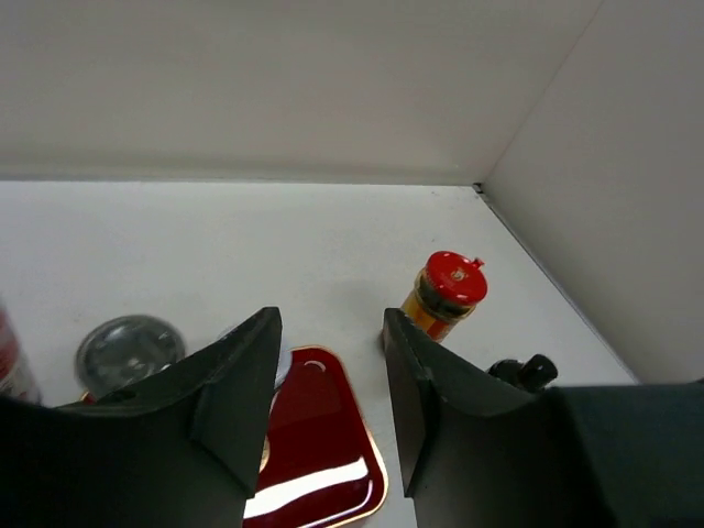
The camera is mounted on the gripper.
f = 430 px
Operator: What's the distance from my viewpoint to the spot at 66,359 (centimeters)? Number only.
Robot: 38.1
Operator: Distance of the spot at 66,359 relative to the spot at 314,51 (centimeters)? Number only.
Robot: 44.7
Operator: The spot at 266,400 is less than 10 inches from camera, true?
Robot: yes
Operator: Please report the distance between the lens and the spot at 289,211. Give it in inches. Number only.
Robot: 24.2
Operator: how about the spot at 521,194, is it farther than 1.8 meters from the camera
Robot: no
